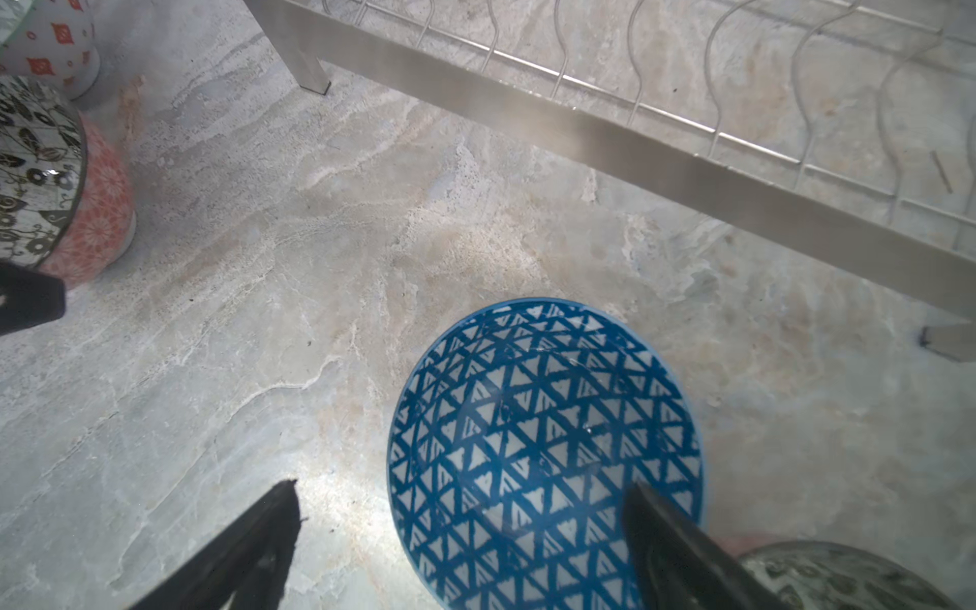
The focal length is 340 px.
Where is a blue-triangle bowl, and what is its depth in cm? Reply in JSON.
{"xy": [527, 412], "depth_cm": 17.4}
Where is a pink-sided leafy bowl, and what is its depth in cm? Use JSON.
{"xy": [58, 174], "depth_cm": 21.7}
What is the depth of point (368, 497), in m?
0.185
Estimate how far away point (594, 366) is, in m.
0.159
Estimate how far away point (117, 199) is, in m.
0.188
